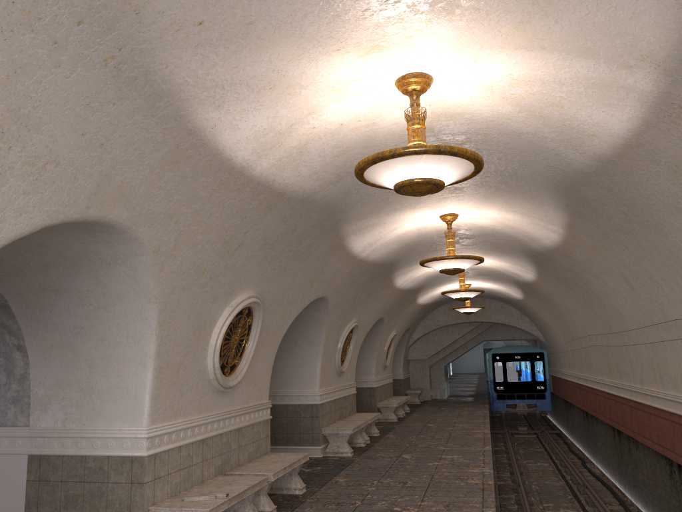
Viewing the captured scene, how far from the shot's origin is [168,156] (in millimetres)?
4361

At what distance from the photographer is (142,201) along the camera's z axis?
449cm

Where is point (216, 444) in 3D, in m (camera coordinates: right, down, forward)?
(-1.46, 2.21, 6.93)

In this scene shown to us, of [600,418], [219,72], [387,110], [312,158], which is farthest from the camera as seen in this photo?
[600,418]

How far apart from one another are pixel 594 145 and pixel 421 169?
1918 millimetres

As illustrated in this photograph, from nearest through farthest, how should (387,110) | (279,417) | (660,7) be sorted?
(660,7) → (387,110) → (279,417)

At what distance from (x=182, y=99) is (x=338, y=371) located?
9.44 meters

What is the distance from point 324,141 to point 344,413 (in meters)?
8.91

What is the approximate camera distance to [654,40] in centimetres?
348

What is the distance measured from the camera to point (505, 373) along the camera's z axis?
73.3 feet

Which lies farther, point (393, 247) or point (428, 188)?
point (393, 247)

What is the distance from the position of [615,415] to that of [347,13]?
10774mm

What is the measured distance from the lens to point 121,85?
353 cm

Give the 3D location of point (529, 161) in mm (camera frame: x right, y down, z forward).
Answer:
(2024, -1017, 6330)

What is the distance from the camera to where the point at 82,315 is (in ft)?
18.4

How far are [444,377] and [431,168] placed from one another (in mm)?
22104

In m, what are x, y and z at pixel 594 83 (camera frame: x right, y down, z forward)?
(1.83, -1.24, 4.25)

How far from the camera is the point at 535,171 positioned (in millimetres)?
6572

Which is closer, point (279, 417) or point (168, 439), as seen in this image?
point (168, 439)

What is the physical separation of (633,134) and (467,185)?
312cm

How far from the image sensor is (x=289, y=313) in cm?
886

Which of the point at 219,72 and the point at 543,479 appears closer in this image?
the point at 219,72

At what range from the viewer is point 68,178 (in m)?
3.75
